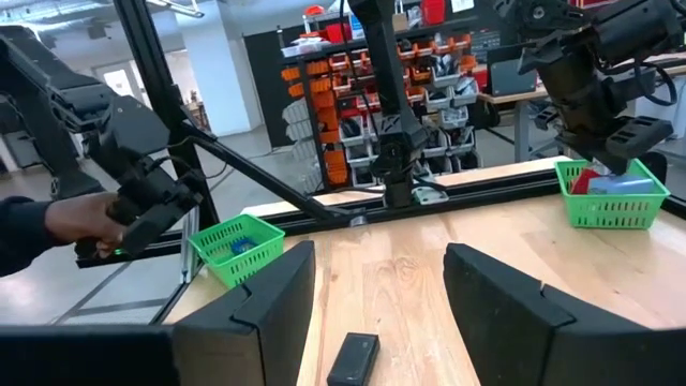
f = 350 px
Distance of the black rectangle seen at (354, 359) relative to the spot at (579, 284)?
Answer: 27.0 centimetres.
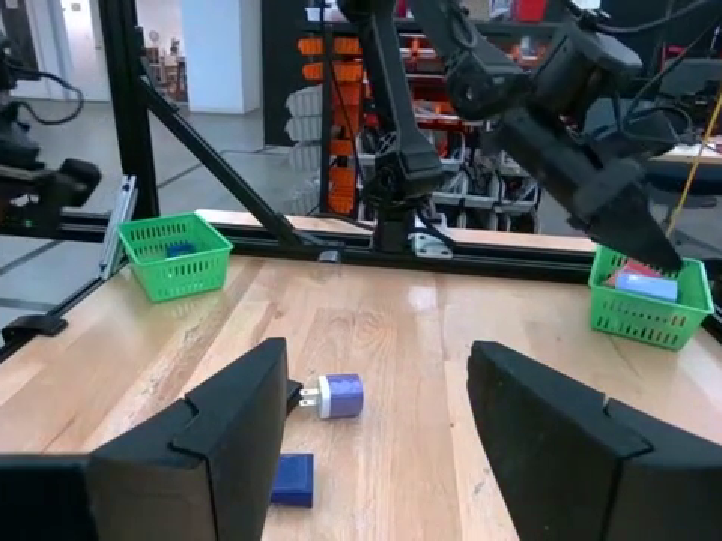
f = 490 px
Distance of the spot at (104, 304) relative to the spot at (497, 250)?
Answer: 52.4 centimetres.
